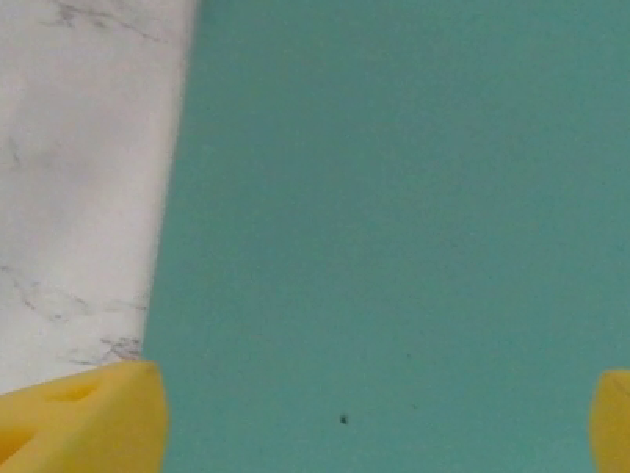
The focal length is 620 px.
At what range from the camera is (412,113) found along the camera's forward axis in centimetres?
23.6

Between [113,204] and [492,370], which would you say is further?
[113,204]

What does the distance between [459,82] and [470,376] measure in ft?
0.360

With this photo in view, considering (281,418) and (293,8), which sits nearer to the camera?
(281,418)

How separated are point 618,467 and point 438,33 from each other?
0.631 ft

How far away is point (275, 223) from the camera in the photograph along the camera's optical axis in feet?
0.833

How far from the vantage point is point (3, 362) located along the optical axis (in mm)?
243

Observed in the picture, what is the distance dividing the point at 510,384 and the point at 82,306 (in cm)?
17.0

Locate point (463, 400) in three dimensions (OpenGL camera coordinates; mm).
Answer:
(50, -55, -206)

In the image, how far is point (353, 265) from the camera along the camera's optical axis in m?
0.234

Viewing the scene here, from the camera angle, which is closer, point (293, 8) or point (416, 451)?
point (416, 451)

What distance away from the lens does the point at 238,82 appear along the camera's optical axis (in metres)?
0.279

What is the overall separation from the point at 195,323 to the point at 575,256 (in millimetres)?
152

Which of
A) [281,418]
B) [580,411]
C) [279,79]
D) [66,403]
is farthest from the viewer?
[279,79]

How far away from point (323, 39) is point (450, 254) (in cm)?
11.2

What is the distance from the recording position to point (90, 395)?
83 mm

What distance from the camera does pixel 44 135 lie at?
0.260m

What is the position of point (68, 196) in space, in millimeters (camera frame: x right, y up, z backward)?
(-101, 17, -262)

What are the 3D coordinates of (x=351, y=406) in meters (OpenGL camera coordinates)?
(0.014, -0.061, -0.223)

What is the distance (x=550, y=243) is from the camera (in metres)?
0.204

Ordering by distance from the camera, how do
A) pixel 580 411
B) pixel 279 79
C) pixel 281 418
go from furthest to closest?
pixel 279 79 → pixel 281 418 → pixel 580 411

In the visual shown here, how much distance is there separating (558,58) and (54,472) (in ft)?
0.680

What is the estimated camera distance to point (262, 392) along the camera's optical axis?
0.786ft
